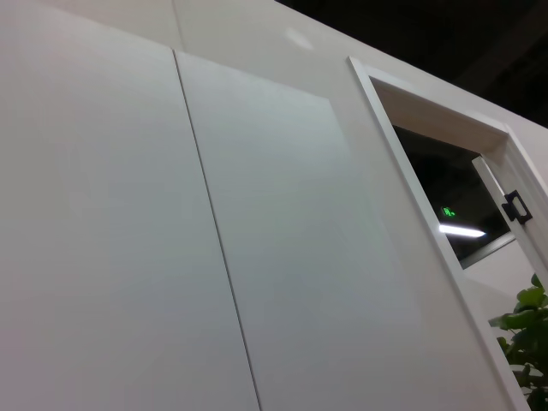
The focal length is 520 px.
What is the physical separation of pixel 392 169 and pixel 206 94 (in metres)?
0.548

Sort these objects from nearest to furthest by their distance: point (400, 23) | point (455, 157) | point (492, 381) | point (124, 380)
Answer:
point (124, 380), point (492, 381), point (400, 23), point (455, 157)

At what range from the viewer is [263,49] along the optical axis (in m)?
1.183

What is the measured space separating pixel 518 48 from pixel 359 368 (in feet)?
12.187

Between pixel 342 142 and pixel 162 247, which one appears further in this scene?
pixel 342 142

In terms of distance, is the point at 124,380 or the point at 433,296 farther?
the point at 433,296

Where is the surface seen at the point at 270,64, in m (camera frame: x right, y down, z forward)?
(-0.021, -0.317, 1.159)

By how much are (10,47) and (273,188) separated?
1.447ft

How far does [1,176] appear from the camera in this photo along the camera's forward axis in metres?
0.586

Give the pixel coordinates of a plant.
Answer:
[527,343]

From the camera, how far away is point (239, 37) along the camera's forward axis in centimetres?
114.0

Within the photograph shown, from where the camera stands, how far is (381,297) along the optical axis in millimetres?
939

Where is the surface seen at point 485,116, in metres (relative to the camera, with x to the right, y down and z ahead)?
(0.785, -0.346, 1.991)

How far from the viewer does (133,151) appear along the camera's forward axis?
0.733 m

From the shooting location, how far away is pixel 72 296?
0.562 metres

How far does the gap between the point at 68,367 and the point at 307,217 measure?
49.5cm

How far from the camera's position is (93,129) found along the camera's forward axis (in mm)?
710

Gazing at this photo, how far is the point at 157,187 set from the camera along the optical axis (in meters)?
0.725
